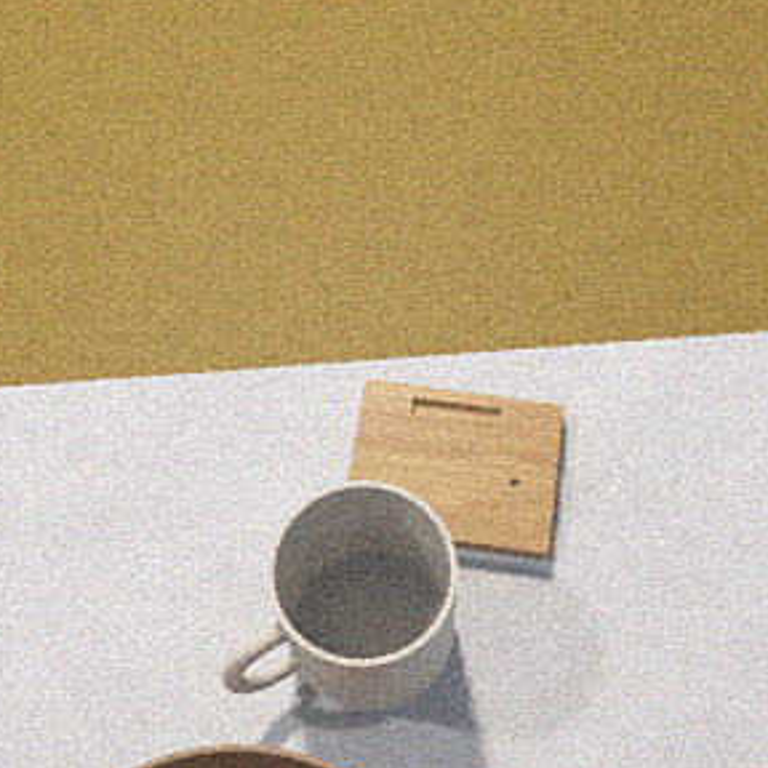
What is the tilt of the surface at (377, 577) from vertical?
90°

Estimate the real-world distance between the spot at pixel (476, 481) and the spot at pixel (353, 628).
4 inches

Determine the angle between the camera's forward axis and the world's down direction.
24°

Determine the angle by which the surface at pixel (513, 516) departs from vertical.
90°

